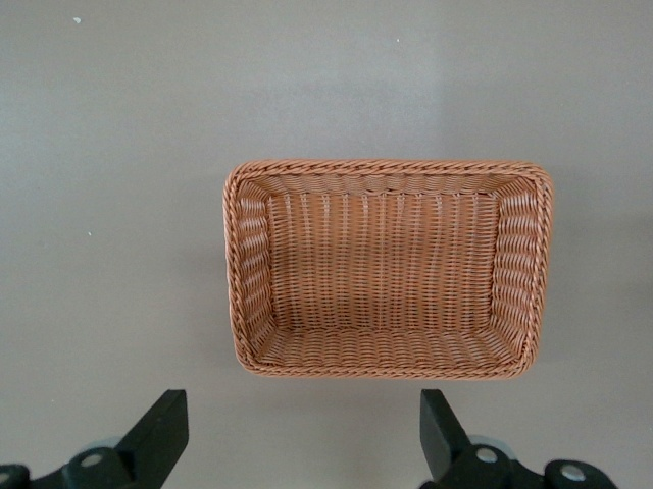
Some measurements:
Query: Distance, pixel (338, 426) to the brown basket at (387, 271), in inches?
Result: My estimate is 8.9 in.
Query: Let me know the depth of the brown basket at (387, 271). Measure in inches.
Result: Depth: 19.0 in.
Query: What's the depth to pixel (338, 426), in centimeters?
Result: That's 53.0 cm.
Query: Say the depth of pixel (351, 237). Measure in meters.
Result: I'd estimate 0.475 m.
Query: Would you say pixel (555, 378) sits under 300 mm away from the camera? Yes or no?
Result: no
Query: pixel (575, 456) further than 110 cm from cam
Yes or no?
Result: no
